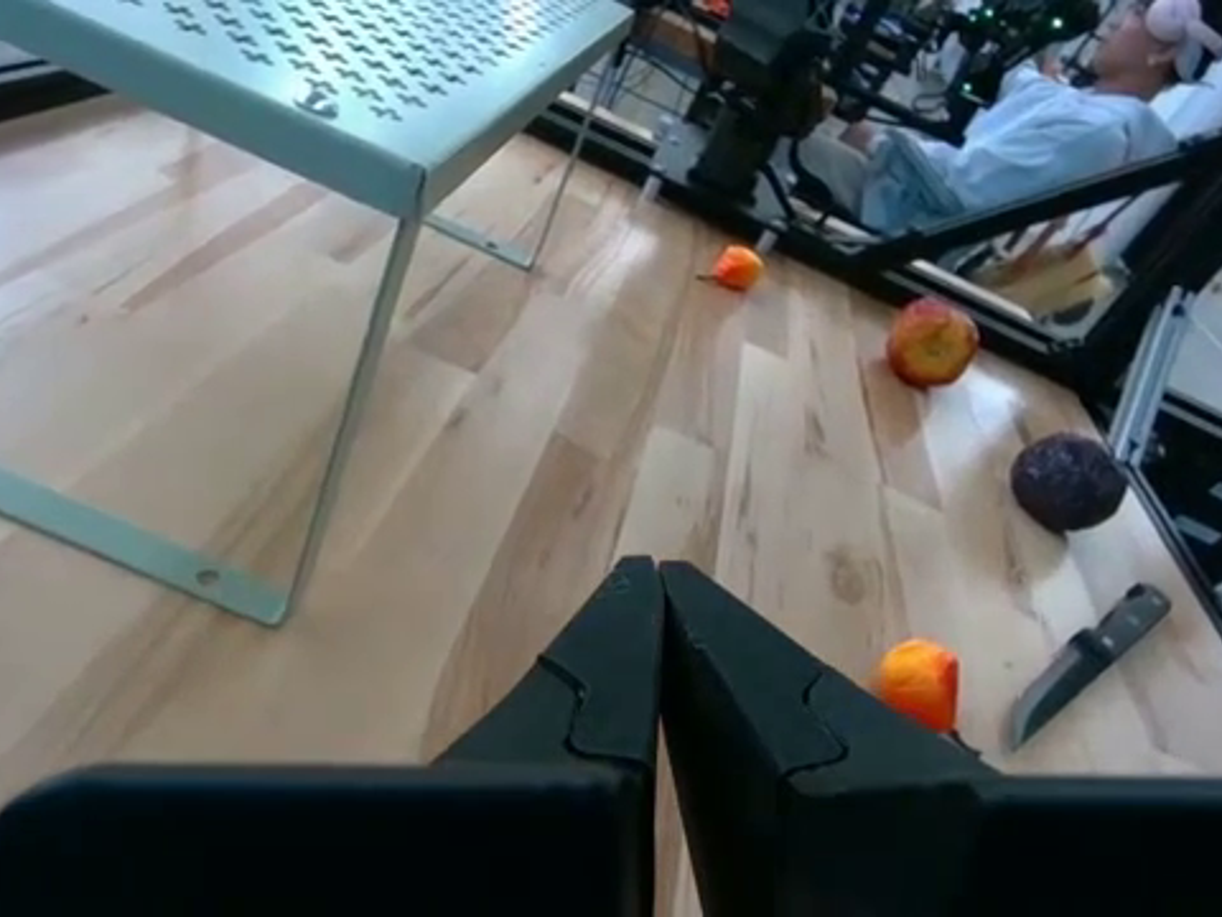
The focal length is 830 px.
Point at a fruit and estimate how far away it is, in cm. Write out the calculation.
Position in the image: (935, 332)
Opposite edges: (911, 385), (950, 307)
Apparent size = √((950 - 911)² + (385 - 307)²) = 87 px
Actual size ≈ 6.1 cm
Depth = focal length × actual size / apparent size = 830 × 6.1 / 87 = 58.2 cm
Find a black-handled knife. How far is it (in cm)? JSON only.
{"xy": [1093, 650], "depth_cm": 40.2}
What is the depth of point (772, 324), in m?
0.586
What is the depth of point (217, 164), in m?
0.457
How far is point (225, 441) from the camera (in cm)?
30.6
